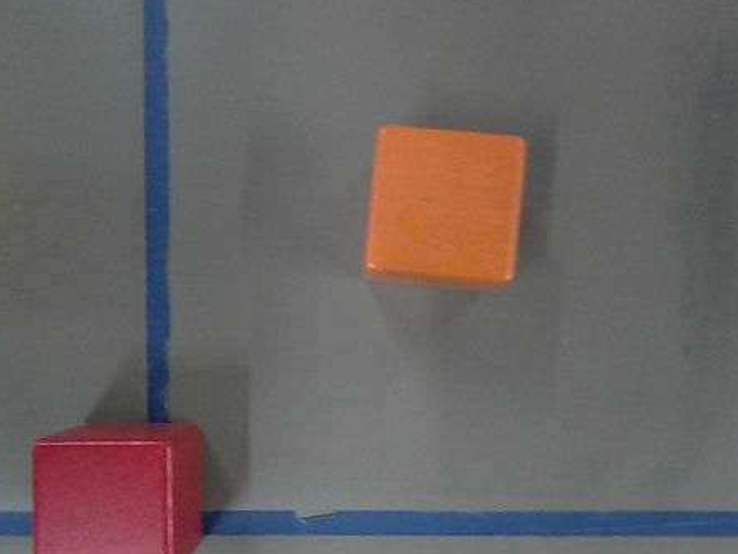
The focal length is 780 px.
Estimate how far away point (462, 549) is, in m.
0.288
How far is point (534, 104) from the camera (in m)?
0.281
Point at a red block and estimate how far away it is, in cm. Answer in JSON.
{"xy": [116, 504], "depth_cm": 24.4}
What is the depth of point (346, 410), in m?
0.289
